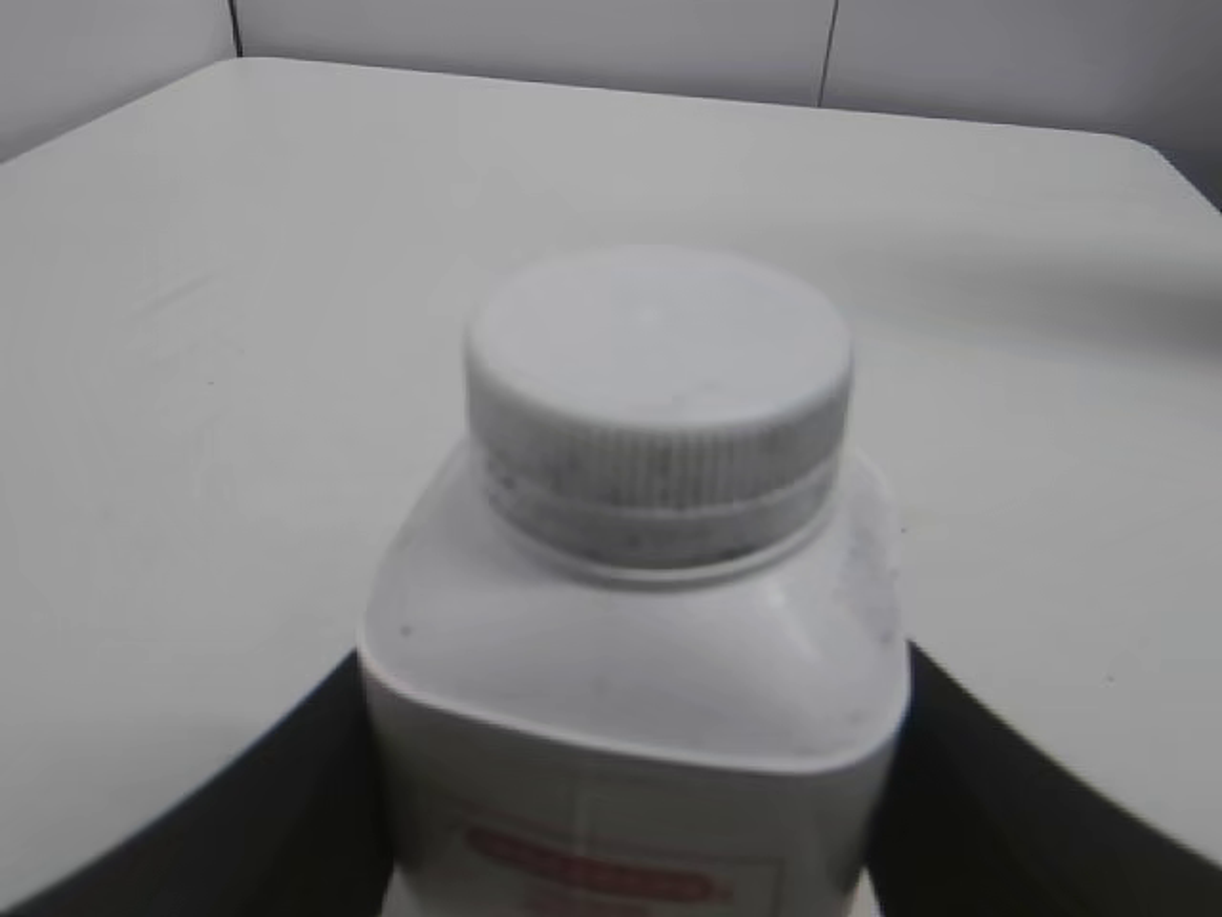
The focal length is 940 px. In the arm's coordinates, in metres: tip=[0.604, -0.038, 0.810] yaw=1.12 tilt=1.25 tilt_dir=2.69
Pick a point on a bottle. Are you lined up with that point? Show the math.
Bottle: at (669, 725)
Going straight down, the gripper lands at: (622, 893)
Offset right in the image ≈ 0.002 m
Offset up in the image ≈ -0.021 m (measured parallel to the ground, though from here the point appears above the landing spot)
Image right, in the arm's axes = (cos(yaw), sin(yaw)) = (cos(1.12), sin(1.12)) = (0.436, 0.900)
Image up, in the arm's axes = (-sin(yaw), cos(yaw)) = (-0.900, 0.436)
Move = offset right × image right + offset up × image up = 0.002 × (0.436, 0.900) + (-0.021) × (-0.900, 0.436) = (0.020, -0.007) m
Target = tip + move = (0.604, -0.038) + (0.020, -0.007) = (0.624, -0.045) m
Distance to move = √(0.020² + (-0.007)²) = 0.021 m
Lined up (within 0.02 m)? 0.021 ≥ 0.02, so no
